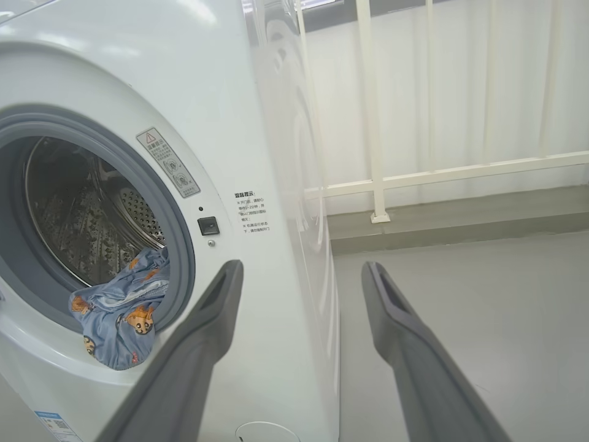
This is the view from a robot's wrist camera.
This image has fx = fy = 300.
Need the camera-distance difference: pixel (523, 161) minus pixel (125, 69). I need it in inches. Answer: Around 33.2 inches, I think.
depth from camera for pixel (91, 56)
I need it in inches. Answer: About 11.5 inches.
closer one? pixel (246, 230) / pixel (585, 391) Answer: That's pixel (246, 230).
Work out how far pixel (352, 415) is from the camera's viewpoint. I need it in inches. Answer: About 22.3 inches from the camera.
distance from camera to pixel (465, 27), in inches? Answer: 40.6 inches from the camera.
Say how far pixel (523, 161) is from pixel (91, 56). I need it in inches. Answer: 53.1 inches or so.
